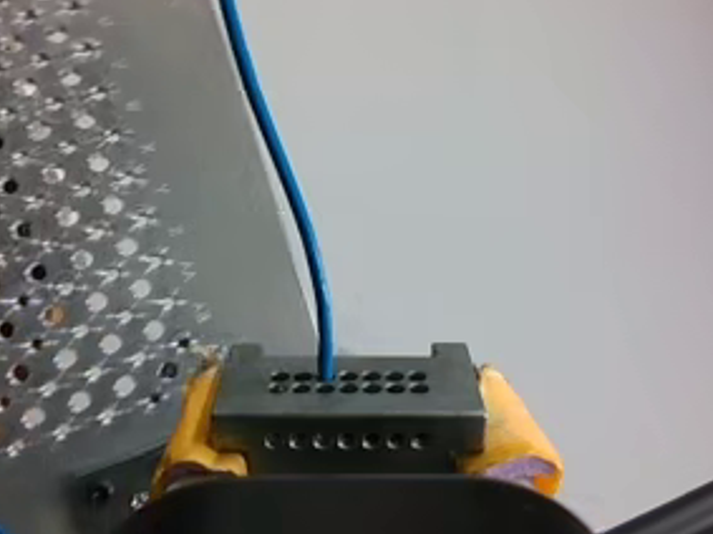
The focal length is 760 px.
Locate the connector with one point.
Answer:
(348, 406)

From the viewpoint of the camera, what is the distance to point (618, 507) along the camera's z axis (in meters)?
0.433

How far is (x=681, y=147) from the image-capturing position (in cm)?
44.6

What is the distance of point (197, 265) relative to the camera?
35.2 centimetres

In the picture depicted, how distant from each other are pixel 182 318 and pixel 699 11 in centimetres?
34.4

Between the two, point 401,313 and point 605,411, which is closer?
point 401,313

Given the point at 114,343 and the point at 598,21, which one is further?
the point at 598,21

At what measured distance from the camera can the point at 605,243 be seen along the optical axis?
0.430 meters

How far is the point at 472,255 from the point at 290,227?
102 millimetres

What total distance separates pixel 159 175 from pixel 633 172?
262 mm

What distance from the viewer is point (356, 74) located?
38.9cm

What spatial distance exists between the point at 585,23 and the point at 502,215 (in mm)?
119

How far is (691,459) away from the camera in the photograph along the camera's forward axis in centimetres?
44.4

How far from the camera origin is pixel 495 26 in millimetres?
415

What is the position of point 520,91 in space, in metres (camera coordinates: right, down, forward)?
(0.089, -0.095, 0.418)

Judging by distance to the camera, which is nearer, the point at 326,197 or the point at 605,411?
the point at 326,197

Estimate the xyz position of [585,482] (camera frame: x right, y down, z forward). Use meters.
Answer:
(0.128, 0.121, 0.426)

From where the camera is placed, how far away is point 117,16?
351 mm
